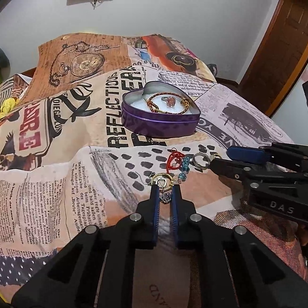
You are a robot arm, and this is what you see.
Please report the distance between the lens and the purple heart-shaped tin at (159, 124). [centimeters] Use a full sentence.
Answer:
Relative to the camera, the purple heart-shaped tin at (159, 124) sits at a depth of 16.4 centimeters.
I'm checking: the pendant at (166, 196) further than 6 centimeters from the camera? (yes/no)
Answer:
Yes
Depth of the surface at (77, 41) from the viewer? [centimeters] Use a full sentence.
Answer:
Seen from the camera, the surface at (77, 41) lies at a depth of 39.0 centimeters.
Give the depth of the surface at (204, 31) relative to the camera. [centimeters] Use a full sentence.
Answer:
The surface at (204, 31) lies at roughly 107.6 centimeters from the camera.
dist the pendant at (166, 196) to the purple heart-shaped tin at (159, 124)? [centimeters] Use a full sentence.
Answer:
Going straight from the pendant at (166, 196) to the purple heart-shaped tin at (159, 124) covers 8.2 centimeters.
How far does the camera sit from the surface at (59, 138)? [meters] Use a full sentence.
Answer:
From where the picture was taken, the surface at (59, 138) is about 0.162 meters away.
